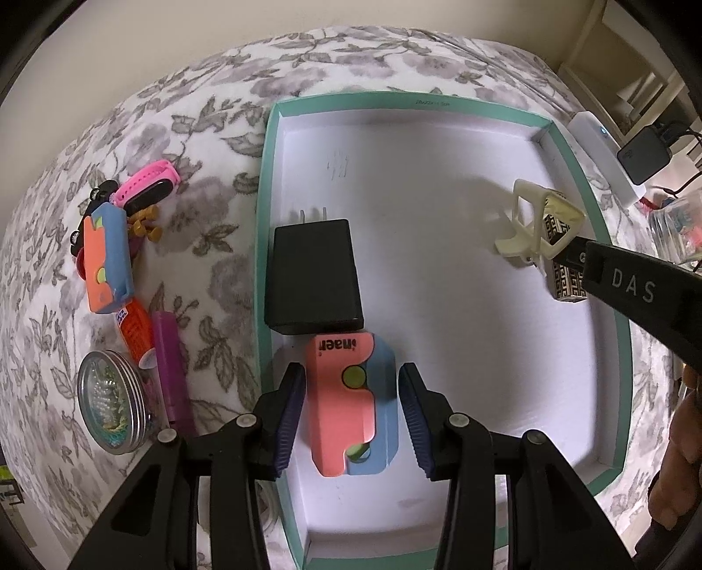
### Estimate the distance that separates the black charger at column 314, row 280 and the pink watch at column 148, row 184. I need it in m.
0.156 m

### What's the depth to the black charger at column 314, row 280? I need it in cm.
11.8 cm

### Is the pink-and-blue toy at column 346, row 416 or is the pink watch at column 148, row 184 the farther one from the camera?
The pink watch

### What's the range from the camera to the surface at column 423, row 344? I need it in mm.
138 mm

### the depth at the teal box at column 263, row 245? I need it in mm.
124 mm

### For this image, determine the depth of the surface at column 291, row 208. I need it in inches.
6.1 in

